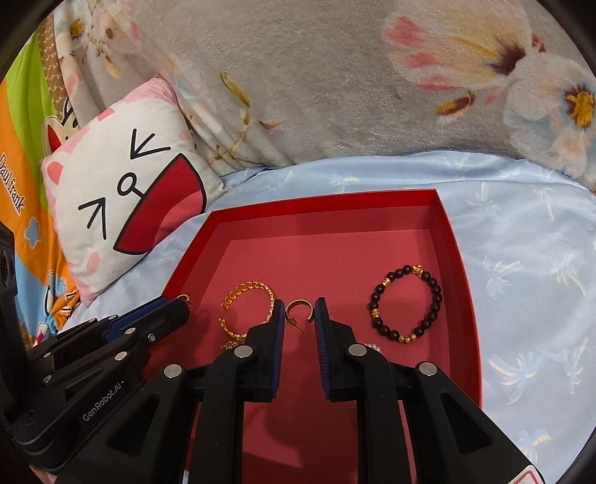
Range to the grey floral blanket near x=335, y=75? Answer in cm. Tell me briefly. Around 21.2 centimeters.
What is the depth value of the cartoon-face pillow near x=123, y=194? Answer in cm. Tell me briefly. Close to 27.5 centimeters.
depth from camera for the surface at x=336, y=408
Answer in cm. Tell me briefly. Close to 13.0 centimeters.
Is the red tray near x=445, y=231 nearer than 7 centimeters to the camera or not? nope
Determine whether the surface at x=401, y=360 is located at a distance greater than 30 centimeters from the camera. nope
